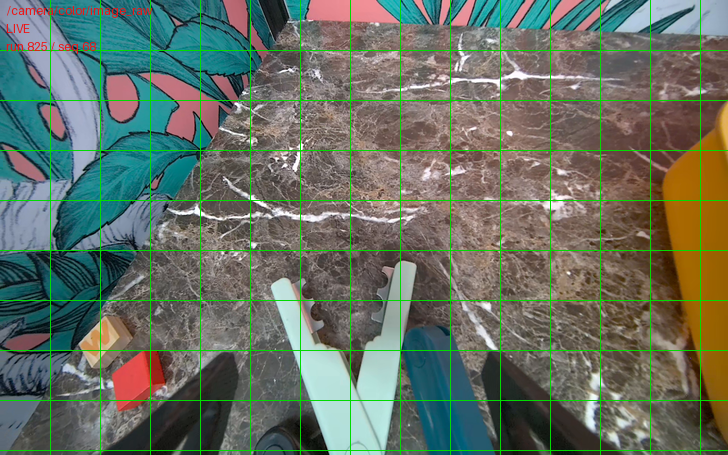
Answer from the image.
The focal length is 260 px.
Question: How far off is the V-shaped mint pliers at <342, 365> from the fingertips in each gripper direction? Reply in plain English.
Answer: You'd move 11 mm to the left, 78 mm down and 55 mm forward.

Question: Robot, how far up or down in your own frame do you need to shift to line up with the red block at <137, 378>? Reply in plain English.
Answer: Roughly 114 mm down.

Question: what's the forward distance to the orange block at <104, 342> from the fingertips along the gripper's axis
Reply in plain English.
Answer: Roughly 94 mm ahead of the tips.

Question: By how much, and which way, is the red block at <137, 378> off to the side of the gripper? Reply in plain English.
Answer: It's 180 mm to the left.

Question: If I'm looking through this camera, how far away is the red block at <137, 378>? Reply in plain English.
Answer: About 209 mm.

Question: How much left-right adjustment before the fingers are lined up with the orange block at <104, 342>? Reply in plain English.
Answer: 224 mm to the left, roughly.

